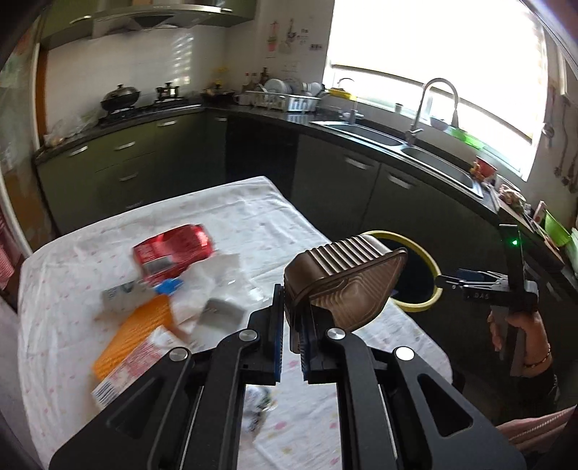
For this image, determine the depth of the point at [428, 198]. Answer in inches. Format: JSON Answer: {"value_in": 25.5}
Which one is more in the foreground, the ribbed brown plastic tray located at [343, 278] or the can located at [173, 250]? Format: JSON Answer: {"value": "ribbed brown plastic tray"}
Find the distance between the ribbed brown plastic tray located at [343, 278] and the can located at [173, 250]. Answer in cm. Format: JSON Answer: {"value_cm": 23.9}
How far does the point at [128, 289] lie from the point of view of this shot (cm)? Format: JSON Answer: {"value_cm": 21.7}
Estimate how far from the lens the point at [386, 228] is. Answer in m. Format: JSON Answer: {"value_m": 0.819}
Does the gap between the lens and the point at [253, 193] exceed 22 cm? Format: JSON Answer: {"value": true}
